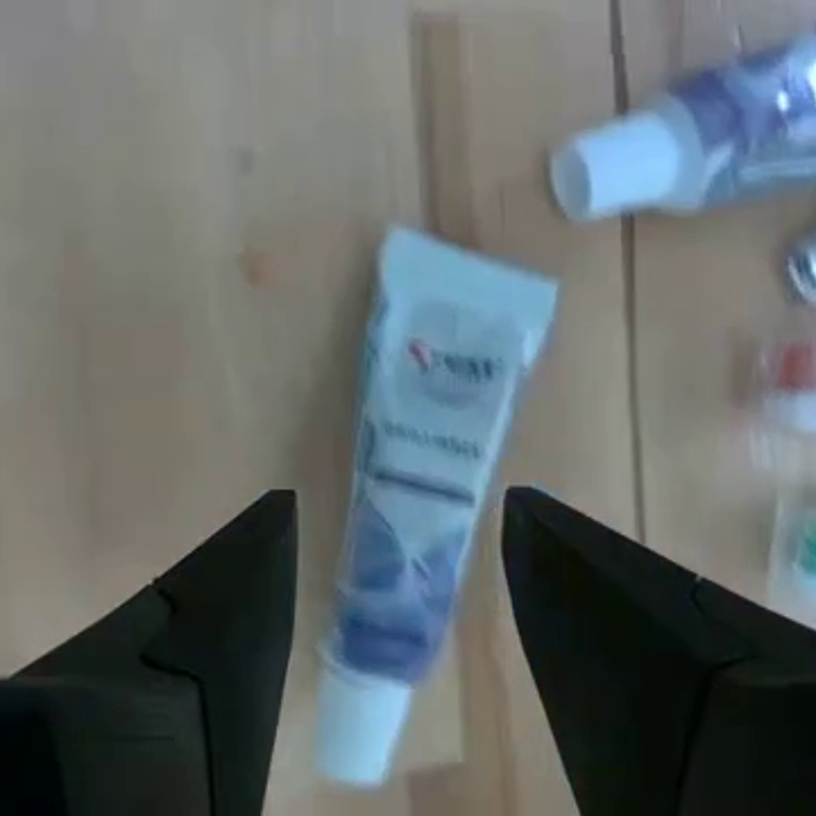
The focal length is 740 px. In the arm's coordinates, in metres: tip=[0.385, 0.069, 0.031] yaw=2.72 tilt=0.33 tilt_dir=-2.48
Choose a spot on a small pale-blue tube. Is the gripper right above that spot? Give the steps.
Small pale-blue tube: pixel (418, 511)
Where the gripper would land: (381, 499)
Gap right in the image ≈ 0.007 m
Gap up in the image ≈ -0.003 m
Image right, in the arm's axes = (cos(yaw), sin(yaw)) = (cos(2.72), sin(2.72)) = (-0.912, 0.409)
Image up, in the arm's axes = (-sin(yaw), cos(yaw)) = (-0.409, -0.912)
Move = gap right * image right + gap up * image up = 0.007 * (-0.912, 0.409) + (-0.003) * (-0.409, -0.912) = (-0.005, 0.006) m
Goal = tip + move = (0.385, 0.069) + (-0.005, 0.006) = (0.380, 0.075) m
Distance to move = sqrt((-0.005)^2 + 0.006^2) = 0.008 m
Lined up (within 0.02 m)? 0.008 < 0.02, so yes
